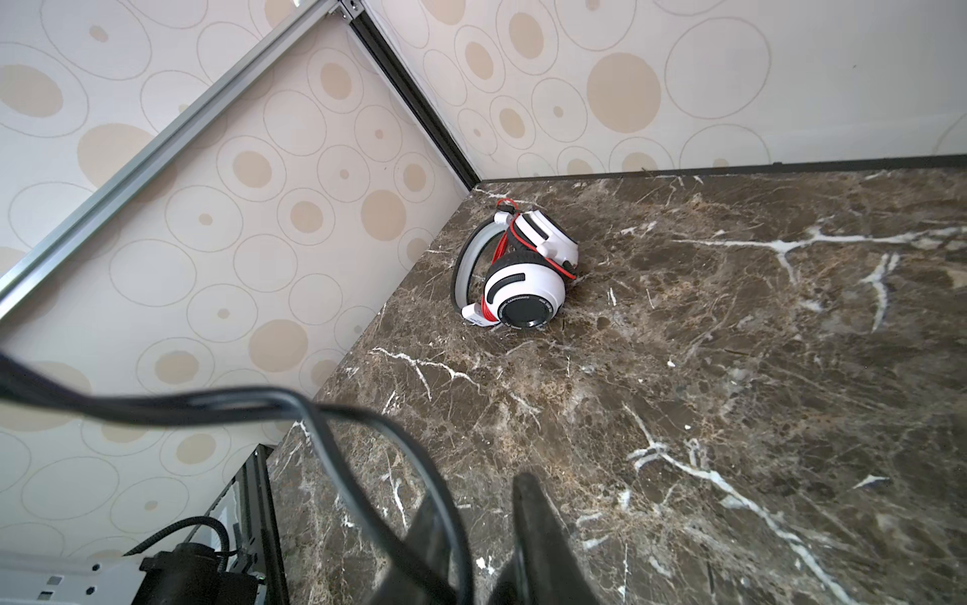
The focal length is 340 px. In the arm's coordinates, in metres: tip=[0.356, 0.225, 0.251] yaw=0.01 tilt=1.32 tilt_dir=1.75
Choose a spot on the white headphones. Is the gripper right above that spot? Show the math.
White headphones: pixel (523, 283)
Spot straight below the gripper: (479, 492)
Error right in the image ≈ -0.040 m (measured parallel to the ground, though from here the point appears right of the landing spot)
Error up in the image ≈ 0.250 m
Image right, in the arm's axes = (cos(yaw), sin(yaw)) = (cos(0.01), sin(0.01)) = (1.000, 0.010)
Image up, in the arm's axes = (-sin(yaw), cos(yaw)) = (-0.010, 1.000)
Move = error right · image right + error up · image up = -0.040 · (1.000, 0.010) + 0.250 · (-0.010, 1.000) = (-0.043, 0.250) m
Goal = tip + move = (0.356, 0.225) + (-0.043, 0.250) = (0.313, 0.475) m
Distance to move = √((-0.043)² + 0.250²) = 0.254 m
Lined up (within 0.02 m)? 0.254 ≥ 0.02, so no
